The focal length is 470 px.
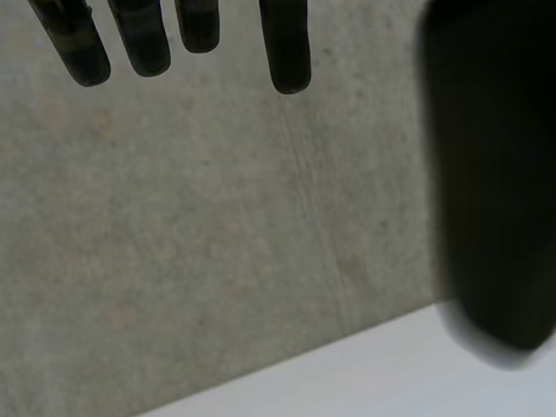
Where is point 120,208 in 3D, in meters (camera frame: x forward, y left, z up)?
(0.639, 0.213, 0.000)

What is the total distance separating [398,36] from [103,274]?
1.791 ft

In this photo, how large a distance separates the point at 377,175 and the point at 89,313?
0.458 m

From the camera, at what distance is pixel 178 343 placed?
2.222 ft

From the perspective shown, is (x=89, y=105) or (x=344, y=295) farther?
(x=344, y=295)

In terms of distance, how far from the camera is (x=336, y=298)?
28.36 inches

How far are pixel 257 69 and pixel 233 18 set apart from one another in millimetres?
75

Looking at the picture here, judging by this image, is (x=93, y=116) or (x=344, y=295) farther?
(x=344, y=295)

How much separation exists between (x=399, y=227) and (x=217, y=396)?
369mm

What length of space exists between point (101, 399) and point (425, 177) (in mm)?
578

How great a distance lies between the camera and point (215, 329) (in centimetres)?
68.6

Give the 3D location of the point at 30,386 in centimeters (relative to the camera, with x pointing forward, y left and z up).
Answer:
(64.2, 33.5, -24.2)

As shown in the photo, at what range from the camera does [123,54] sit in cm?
61.6

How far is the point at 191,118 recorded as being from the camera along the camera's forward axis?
2.117ft

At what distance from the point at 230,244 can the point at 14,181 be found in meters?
0.292

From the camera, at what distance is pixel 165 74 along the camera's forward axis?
63.2 centimetres

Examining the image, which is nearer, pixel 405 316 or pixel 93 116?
pixel 93 116

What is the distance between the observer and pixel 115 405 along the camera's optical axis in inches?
26.33

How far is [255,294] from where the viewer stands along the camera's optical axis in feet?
2.272

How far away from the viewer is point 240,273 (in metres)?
0.685

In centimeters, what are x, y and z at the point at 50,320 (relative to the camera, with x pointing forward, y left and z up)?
(63.8, 30.5, -15.1)
